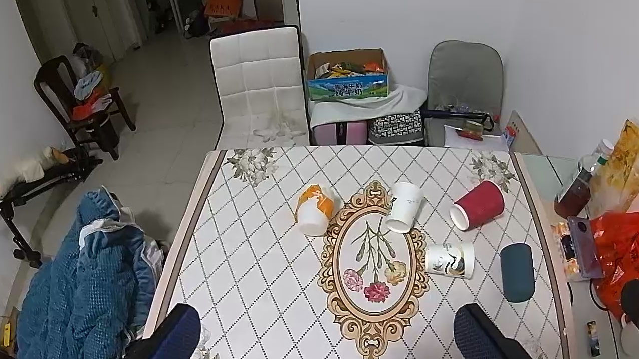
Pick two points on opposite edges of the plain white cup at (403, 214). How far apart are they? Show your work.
Physical span ≈ 10.0 cm
Edges: (399, 232), (411, 182)
Span in the image = √((411 - 399)² + (232 - 182)²) = 51 px
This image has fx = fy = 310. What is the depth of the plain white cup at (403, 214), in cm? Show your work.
Distance from the camera = focal length · physical span / span in the image = 310 · 10.0 / 51 = 60.8 cm
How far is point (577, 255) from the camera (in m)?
0.465
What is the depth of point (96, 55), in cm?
234.7
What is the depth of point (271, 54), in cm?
110.0
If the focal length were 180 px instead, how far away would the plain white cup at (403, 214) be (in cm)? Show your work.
Distance from the camera = focal length · physical span / span in the image = 180 · 10.0 / 51 = 35.3 cm
